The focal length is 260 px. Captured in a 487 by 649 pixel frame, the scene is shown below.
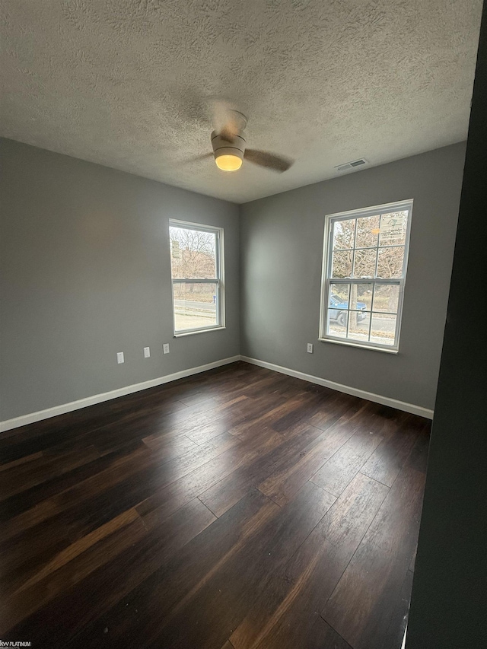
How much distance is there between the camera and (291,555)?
1.30 metres

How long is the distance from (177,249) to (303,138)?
2030 millimetres

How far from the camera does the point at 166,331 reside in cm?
346

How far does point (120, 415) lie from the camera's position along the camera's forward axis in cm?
266

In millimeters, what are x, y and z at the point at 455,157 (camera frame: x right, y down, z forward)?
(1858, -1468, 2238)

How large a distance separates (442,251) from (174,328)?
315 cm

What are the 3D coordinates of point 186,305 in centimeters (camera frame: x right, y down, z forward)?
(-83, -28, 372)

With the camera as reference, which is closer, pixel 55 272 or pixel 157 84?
pixel 157 84

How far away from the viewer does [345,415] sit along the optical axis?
267 centimetres

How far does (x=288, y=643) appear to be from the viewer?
99 cm

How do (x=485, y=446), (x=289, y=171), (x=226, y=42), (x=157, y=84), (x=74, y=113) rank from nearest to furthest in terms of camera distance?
(x=485, y=446), (x=226, y=42), (x=157, y=84), (x=74, y=113), (x=289, y=171)

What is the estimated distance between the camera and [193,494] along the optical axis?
1672mm

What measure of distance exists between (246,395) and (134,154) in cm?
281

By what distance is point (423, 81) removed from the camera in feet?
5.02

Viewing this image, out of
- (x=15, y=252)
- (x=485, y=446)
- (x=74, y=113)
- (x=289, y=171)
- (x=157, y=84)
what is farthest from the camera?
(x=289, y=171)

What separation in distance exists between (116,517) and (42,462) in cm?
94

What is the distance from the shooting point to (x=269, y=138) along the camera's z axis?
2.17 metres

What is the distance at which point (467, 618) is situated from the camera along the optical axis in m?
0.70

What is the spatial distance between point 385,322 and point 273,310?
60.7 inches

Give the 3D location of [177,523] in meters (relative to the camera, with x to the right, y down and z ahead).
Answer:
(-0.38, 1.15, 1.47)

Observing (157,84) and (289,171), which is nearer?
(157,84)

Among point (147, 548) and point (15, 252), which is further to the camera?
point (15, 252)

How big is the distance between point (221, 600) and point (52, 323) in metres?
2.62
